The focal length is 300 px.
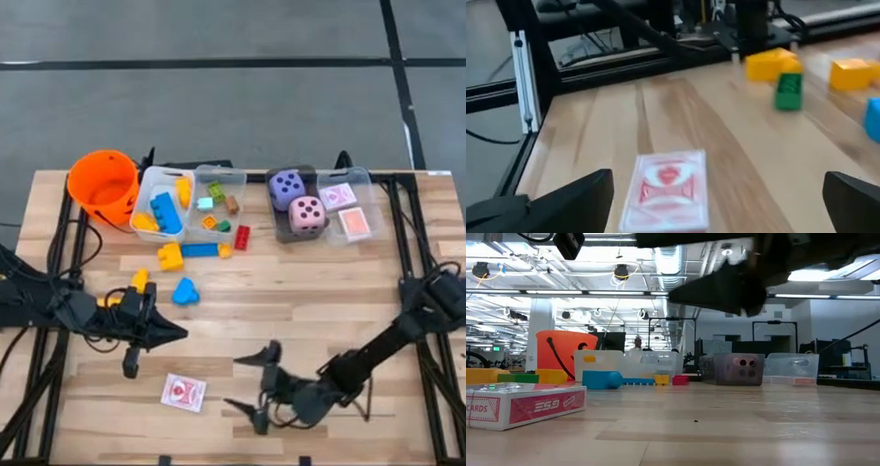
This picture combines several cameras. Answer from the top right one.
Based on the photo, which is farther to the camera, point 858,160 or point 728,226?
point 858,160

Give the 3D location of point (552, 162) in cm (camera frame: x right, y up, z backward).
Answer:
(-13.4, -5.1, -33.7)

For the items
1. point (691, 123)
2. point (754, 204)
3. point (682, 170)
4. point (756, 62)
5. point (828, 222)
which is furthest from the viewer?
point (756, 62)

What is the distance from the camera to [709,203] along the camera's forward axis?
245mm

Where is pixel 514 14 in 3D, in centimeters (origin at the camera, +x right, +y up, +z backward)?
(-21.3, 13.8, -41.9)

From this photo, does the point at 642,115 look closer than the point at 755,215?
No

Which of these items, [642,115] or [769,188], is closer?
[769,188]

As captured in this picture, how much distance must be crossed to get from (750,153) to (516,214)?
0.250 metres

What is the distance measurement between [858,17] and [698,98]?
0.398 m

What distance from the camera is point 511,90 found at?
0.502m

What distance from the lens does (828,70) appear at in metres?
0.424

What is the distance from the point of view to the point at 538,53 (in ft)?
1.497

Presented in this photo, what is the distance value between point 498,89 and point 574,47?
29.6cm

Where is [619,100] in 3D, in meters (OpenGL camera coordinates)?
(-0.079, 0.022, -0.445)

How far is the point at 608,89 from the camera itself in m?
0.488

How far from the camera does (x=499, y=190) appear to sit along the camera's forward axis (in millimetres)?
308

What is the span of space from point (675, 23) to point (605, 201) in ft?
2.766

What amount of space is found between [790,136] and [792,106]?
5.1 cm

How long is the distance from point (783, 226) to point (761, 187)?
43mm

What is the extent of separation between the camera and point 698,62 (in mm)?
512

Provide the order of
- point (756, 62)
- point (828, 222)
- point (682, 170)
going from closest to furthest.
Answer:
point (828, 222) → point (682, 170) → point (756, 62)

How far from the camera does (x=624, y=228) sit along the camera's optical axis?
0.712 feet

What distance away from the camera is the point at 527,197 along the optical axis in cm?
28.8
